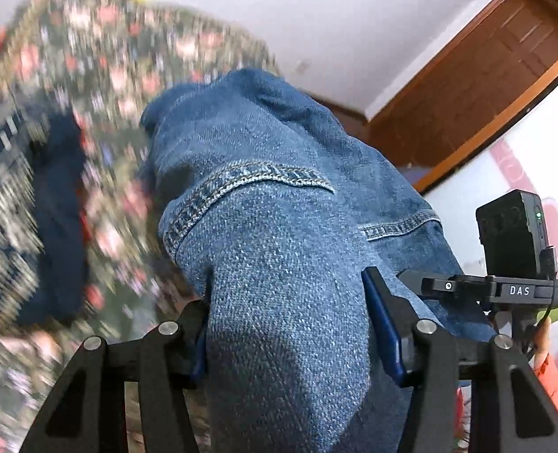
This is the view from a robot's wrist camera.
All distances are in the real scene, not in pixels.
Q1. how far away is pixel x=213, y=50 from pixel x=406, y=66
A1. 192.0 centimeters.

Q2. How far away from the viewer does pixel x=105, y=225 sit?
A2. 28.5 centimeters.

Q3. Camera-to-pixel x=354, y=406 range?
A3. 8.1 centimeters.

